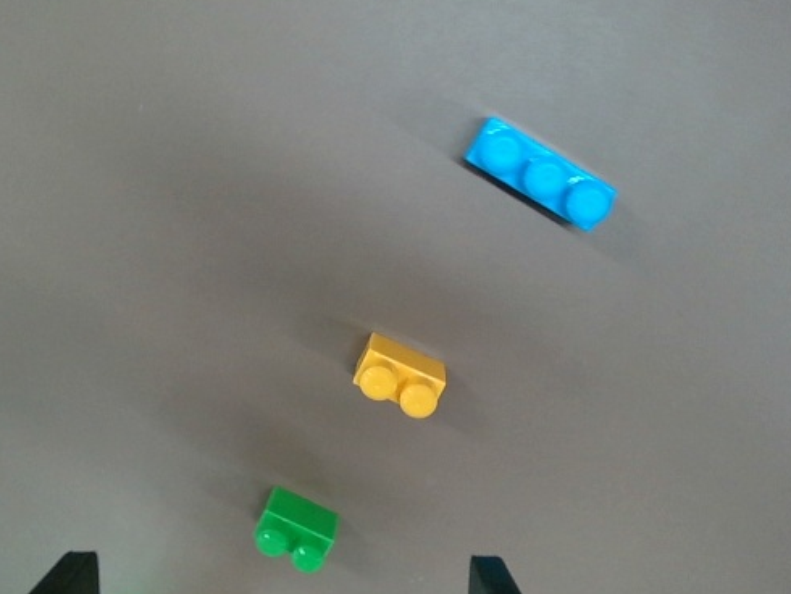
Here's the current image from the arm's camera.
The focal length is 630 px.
Question: If the green brick seen at x=297, y=527 were knocked directly away from the block seen at x=506, y=154, would it slide toward the left or right edge of the picture? Format: JSON
Answer: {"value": "left"}

Question: To get closer to the block seen at x=506, y=154, which way should the gripper slide sideways in the camera's view, left or right? Format: JSON
Answer: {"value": "right"}

Question: In top-left-origin pixel coordinates, would checking whether the y of the block seen at x=506, y=154 exceeds the y of the green brick seen at x=297, y=527 return true? Format: JSON
Answer: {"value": "no"}

